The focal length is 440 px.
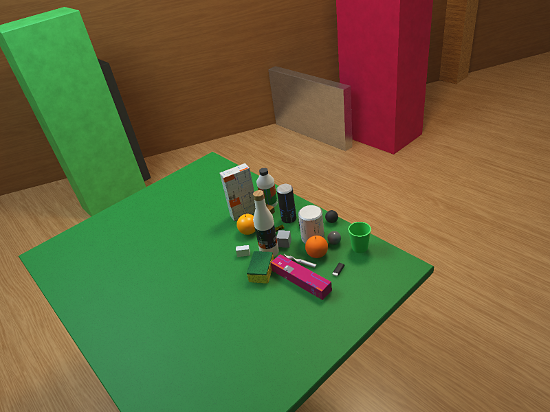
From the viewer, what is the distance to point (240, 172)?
4.732 ft

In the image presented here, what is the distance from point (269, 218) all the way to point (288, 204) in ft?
0.54

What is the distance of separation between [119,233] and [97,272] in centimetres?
19.0

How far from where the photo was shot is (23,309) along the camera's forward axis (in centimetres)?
240.7

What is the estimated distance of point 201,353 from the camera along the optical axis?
1.12 m

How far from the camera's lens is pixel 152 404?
1029mm

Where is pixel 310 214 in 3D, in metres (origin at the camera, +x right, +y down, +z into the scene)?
(0.108, 0.026, 1.335)

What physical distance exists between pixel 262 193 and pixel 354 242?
1.035 ft

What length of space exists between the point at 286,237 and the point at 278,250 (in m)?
0.05

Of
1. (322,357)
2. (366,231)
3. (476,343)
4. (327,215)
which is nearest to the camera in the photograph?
(322,357)

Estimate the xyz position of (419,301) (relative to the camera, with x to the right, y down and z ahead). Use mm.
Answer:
(691, 460, 2100)

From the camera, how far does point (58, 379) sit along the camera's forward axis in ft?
6.63

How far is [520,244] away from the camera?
7.566ft

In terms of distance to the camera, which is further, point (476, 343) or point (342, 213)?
point (342, 213)

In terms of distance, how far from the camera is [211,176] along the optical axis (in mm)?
1785

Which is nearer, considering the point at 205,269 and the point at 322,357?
the point at 322,357

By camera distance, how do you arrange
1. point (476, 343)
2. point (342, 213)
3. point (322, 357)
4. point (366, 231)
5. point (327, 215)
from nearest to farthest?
point (322, 357) → point (366, 231) → point (327, 215) → point (476, 343) → point (342, 213)

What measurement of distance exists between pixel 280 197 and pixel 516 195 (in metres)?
1.86

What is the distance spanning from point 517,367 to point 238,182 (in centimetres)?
136.7

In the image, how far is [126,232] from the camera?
1.57m

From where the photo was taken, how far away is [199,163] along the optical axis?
6.186 ft

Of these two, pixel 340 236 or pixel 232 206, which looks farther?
pixel 232 206

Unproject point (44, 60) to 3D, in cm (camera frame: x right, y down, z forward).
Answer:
(-126.8, -80.3, 240.7)
